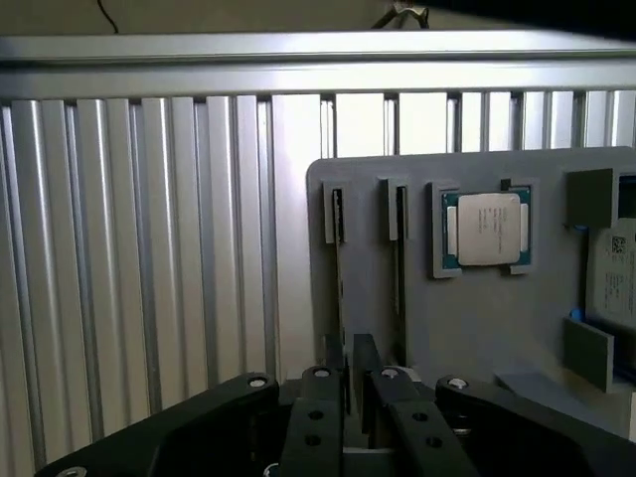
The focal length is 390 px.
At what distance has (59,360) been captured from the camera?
25.5 centimetres

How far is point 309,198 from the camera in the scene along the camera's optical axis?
24.5 centimetres

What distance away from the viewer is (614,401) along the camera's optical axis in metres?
0.261

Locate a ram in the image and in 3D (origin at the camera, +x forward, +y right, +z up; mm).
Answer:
(337, 267), at (231, 12, -15)

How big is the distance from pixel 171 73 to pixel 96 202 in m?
0.094

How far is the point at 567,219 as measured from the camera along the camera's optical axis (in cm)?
24.3

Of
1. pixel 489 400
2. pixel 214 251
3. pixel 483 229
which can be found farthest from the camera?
pixel 214 251

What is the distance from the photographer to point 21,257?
25.0 centimetres

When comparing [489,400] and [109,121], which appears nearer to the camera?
[489,400]

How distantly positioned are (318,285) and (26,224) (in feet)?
0.628

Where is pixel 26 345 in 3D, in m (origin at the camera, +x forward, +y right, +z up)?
(0.254, -0.191, -0.067)

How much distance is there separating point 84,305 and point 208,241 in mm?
92

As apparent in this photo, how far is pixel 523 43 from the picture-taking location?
242 millimetres

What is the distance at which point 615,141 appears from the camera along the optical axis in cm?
24.9

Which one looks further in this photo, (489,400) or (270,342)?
(270,342)

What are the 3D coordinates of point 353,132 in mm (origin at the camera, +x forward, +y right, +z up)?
(246, 23, 70)

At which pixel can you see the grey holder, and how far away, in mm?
(478, 329), 252 mm

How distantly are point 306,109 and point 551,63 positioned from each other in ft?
0.519

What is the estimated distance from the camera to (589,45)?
9.55 inches
